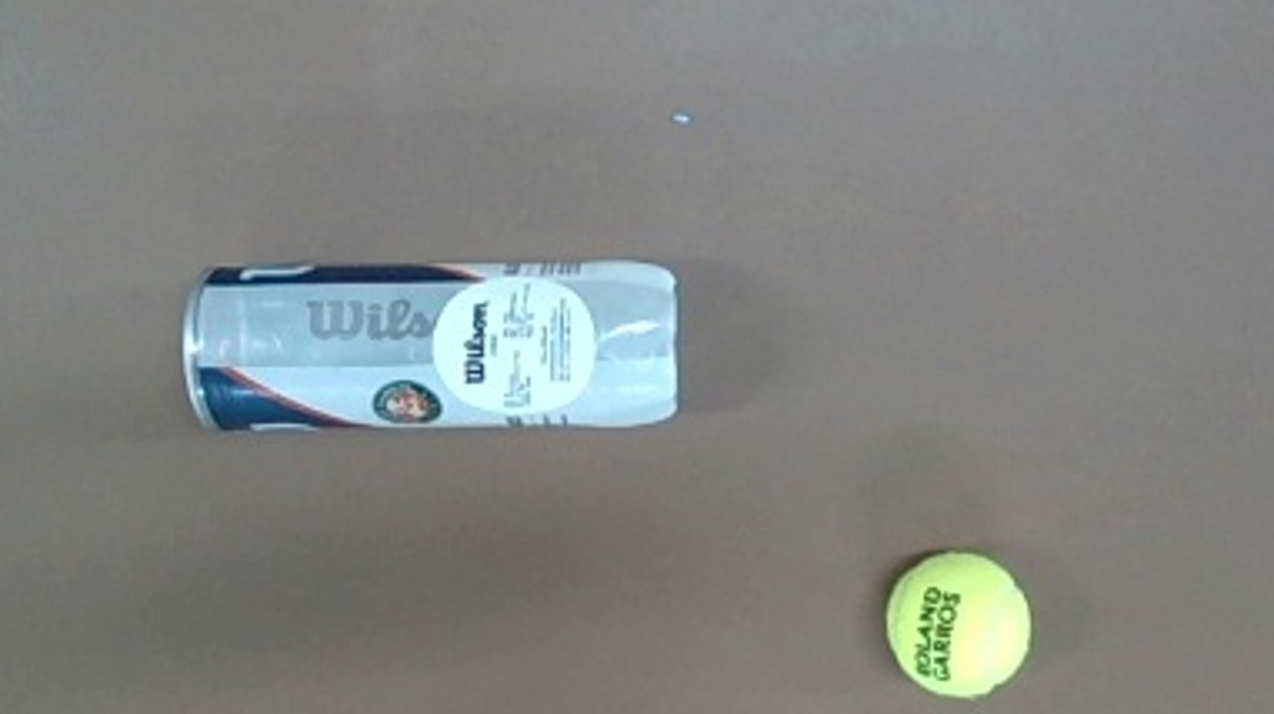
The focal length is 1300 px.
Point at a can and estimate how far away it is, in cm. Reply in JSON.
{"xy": [511, 338], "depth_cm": 55.5}
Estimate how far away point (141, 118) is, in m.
0.602
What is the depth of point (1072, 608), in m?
0.664
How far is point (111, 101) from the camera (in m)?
0.599
